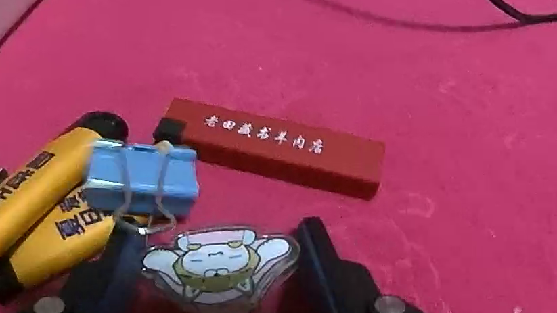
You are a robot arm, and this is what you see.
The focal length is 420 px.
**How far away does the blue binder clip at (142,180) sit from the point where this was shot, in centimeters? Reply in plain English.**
The camera is separated from the blue binder clip at (142,180) by 12.2 centimeters.

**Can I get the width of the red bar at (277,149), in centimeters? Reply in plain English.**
The physical width of the red bar at (277,149) comes out to 2.1 centimeters.

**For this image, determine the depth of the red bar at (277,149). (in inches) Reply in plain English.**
Along the camera's viewing axis, the red bar at (277,149) is 5.3 inches out.

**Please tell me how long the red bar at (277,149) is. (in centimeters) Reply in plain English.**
At its longest, the red bar at (277,149) measures roughly 6.9 centimeters.

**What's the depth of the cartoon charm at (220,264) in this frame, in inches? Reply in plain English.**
From the lens, the cartoon charm at (220,264) is about 4.3 inches away.

